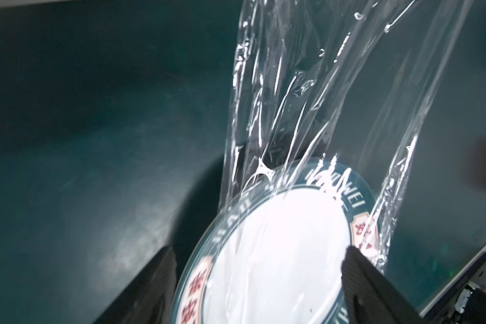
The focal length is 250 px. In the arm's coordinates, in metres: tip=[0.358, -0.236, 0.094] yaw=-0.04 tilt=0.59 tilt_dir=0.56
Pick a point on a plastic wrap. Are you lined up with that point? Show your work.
Plastic wrap: at (334, 185)
Where the gripper would land: (200, 190)
Gap right in the image ≈ 0.113 m
Gap up in the image ≈ -0.015 m (measured parallel to the ground, though from here the point appears above the landing spot)
Image right, in the arm's axes = (cos(yaw), sin(yaw)) = (cos(-0.04), sin(-0.04)) = (0.999, -0.040)
Image up, in the arm's axes = (-sin(yaw), cos(yaw)) = (0.040, 0.999)
Move = gap right × image right + gap up × image up = 0.113 × (0.999, -0.040) + (-0.015) × (0.040, 0.999) = (0.112, -0.020) m
New position = tip + move = (0.358, -0.236) + (0.112, -0.020) = (0.470, -0.256) m
Distance to move = √(0.112² + (-0.020)²) = 0.114 m
Lined up (within 0.02 m)? 0.114 ≥ 0.02, so no
